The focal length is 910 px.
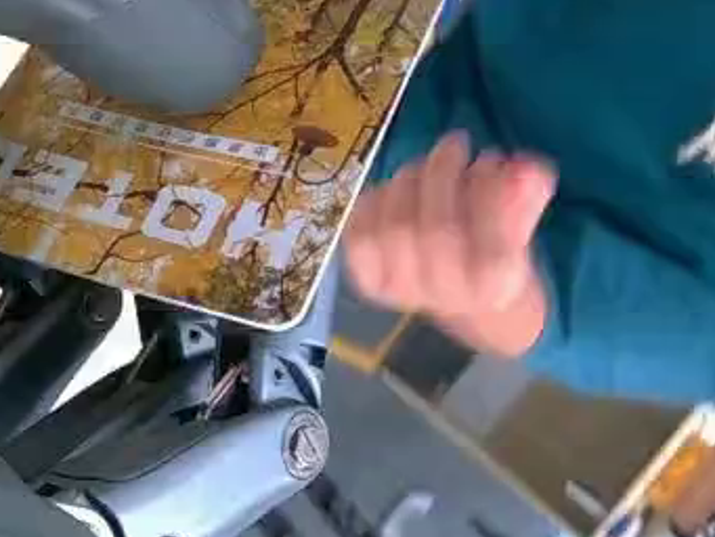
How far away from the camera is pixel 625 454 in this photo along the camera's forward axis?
8.551ft

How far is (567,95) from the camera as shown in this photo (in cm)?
85.7

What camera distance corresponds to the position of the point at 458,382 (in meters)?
3.233

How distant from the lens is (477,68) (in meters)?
0.918

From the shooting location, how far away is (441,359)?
3.053 metres

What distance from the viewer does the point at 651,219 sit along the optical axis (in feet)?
2.644

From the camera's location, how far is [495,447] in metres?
2.871

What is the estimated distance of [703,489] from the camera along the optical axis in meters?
2.494
